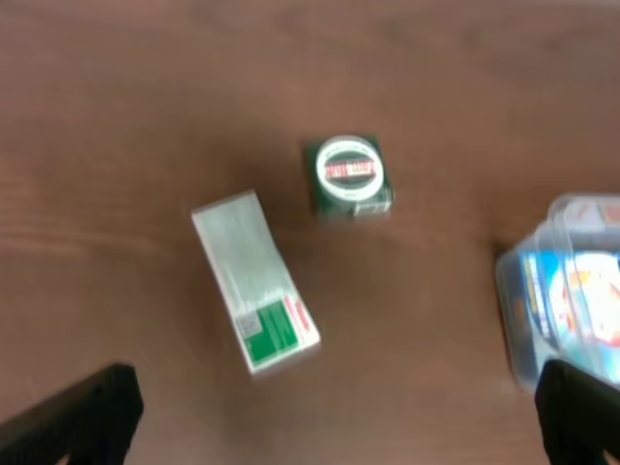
moving the gripper 54 cm forward: do the fingertips end up short of the small dark green box @ (344, 159)? Yes or no? -> no
State whether the small dark green box @ (344, 159) appears to the left or right of the gripper in the photo. -> right
